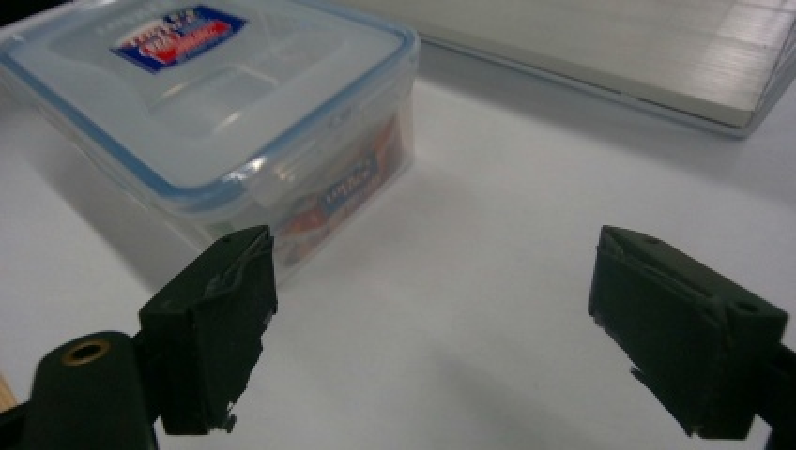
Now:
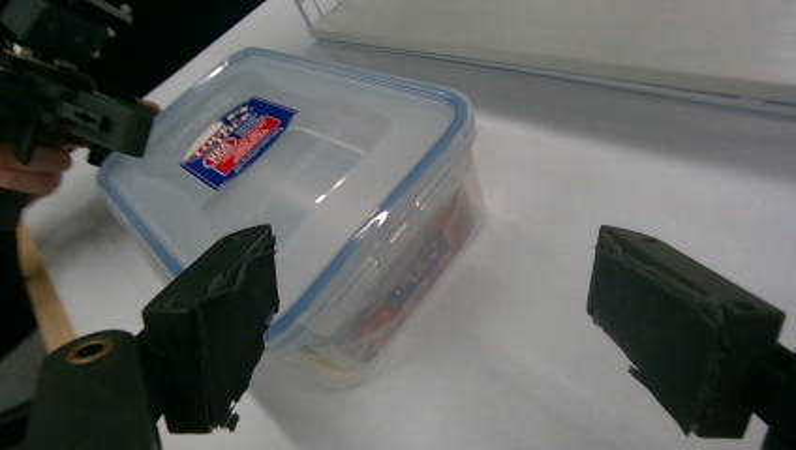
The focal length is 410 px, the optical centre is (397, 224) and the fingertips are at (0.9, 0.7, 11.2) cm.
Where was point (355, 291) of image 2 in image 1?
[295, 170]
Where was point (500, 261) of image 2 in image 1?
[423, 194]
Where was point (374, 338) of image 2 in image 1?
[299, 241]
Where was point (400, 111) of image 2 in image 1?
[352, 33]
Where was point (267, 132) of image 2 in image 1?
[215, 33]
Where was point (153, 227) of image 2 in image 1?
[74, 104]
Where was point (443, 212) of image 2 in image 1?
[380, 131]
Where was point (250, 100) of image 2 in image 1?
[197, 6]
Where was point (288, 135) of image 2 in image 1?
[236, 40]
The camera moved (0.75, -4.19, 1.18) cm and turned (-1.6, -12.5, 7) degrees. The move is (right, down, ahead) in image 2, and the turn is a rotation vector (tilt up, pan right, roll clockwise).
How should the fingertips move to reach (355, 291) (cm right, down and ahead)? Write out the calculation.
Same point in image 1: (295, 170)
Lens distortion: small
With the camera's turn undone = (295, 170) rotated by (1.6, 12.5, -7) degrees = (380, 167)
Parallax in y = 167 - 291 = -124 px
Pixels from centre = 167 - 224 = -57 px
Depth = (focal length × move down - pixels from centre × move ahead) / parallax = (410 × (-4.19) - (-57) × 1.18) / (-124) = (-1717.9 - (-67.26)) / (-124) = -1650.64 / (-124) = 13.3 cm
Right of the camera = (x - centre x) × depth / focal length = (355 - 397) × 13.3 / 410 = -1.4 cm
Down from the camera = (y - centre y) × depth / focal length = (291 - 224) × 13.3 / 410 = 2.2 cm
From the fingertips = (right, down, depth) - fingertips = (-1.4, 2.2, 13.3) - (0.9, 0.7, 11.2) = (-2.3, 1.5, 2.1) cm
Would closing now pinch that exact spot? no
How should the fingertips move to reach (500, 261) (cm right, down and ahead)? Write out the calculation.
Same point in image 1: (423, 194)
Lens distortion: small
With the camera's turn undone = (423, 194) rotated by (1.6, 12.5, -7) degrees = (511, 172)
Parallax in y = 172 - 261 = -89 px
Pixels from centre = 172 - 224 = -52 px
Depth = (focal length × move down - pixels from centre × move ahead) / parallax = (410 × (-4.19) - (-52) × 1.18) / (-89) = (-1717.9 - (-61.36)) / (-89) = -1656.54 / (-89) = 18.6 cm
Right of the camera = (x - centre x) × depth / focal length = (500 - 397) × 18.6 / 410 = 4.7 cm
Down from the camera = (y - centre y) × depth / focal length = (261 - 224) × 18.6 / 410 = 1.7 cm
From the fingertips = (right, down, depth) - fingertips = (4.7, 1.7, 18.6) - (0.9, 0.7, 11.2) = (3.8, 1.0, 7.4) cm
Would closing now pinch that exact spot? no
